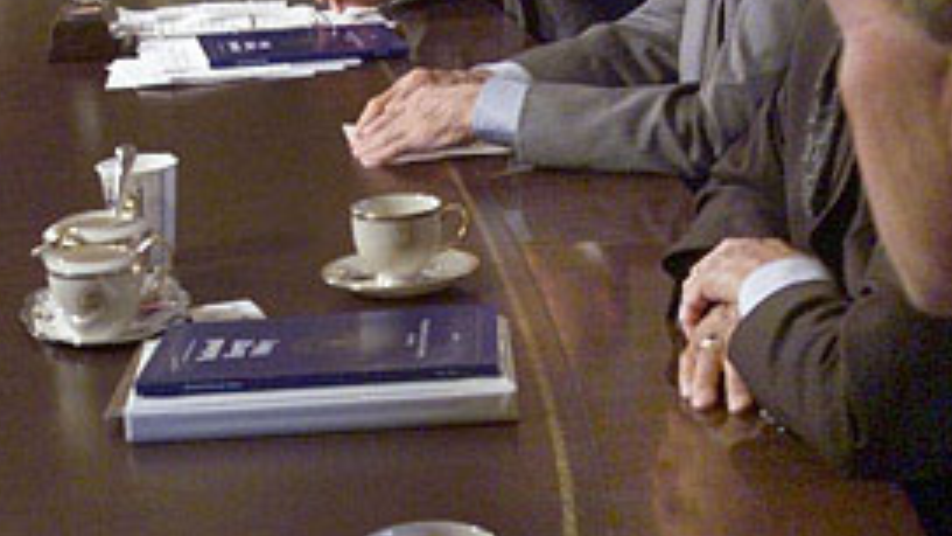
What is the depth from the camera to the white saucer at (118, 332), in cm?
214.3
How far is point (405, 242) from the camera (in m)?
2.19
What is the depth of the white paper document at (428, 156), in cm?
280.1
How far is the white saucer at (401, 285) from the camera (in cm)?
221.8
